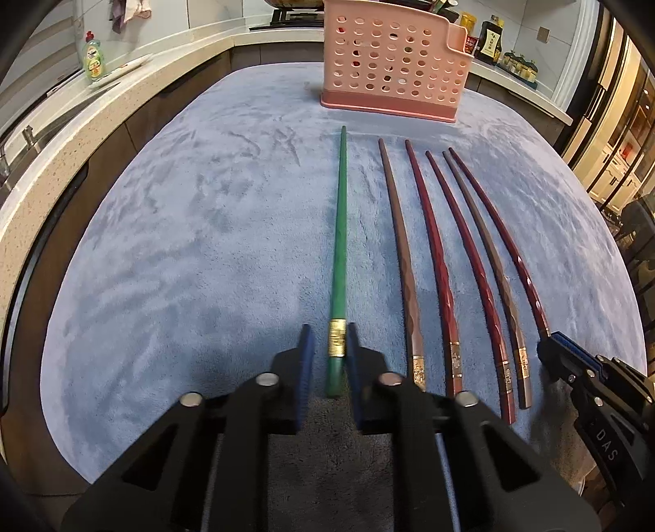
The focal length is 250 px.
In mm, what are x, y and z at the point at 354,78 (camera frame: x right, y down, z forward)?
(30, -215, 231)

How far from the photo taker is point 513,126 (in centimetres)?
32.2

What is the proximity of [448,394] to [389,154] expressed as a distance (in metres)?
0.197

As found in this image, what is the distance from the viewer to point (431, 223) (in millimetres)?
163

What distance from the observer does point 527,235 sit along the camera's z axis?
170mm

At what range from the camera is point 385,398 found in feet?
0.237

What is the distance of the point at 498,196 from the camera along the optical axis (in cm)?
19.4

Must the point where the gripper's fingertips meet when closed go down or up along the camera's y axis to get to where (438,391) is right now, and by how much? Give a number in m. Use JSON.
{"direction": "down", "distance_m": 0.030}

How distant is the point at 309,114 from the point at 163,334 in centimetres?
25.8

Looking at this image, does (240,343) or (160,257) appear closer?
(240,343)

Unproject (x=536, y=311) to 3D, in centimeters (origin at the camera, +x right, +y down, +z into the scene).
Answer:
(14.9, 3.3, 13.2)

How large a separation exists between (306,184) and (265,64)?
2.261ft

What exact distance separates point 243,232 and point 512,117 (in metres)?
0.573

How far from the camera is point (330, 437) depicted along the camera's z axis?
0.098 m

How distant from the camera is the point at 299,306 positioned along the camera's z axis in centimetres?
13.2

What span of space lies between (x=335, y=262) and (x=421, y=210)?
0.080 meters

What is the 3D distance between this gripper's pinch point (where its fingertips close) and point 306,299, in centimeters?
2.0

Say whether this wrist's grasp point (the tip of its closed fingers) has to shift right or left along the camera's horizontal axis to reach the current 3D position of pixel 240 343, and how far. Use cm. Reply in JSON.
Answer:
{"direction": "left", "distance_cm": 4.5}

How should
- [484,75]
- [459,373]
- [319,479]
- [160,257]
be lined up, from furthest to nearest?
1. [484,75]
2. [160,257]
3. [459,373]
4. [319,479]

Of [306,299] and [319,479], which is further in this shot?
[306,299]

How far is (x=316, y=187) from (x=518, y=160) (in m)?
0.281

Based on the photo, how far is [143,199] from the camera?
172 mm

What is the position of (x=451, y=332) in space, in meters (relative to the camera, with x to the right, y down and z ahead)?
(0.068, 0.036, 0.123)

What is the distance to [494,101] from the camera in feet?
1.327

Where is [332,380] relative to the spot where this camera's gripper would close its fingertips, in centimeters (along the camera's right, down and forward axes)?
(0.2, 2.0, -1.9)

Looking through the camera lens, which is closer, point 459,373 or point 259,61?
point 459,373

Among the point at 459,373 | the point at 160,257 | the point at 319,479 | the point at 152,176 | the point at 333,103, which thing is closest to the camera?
the point at 319,479
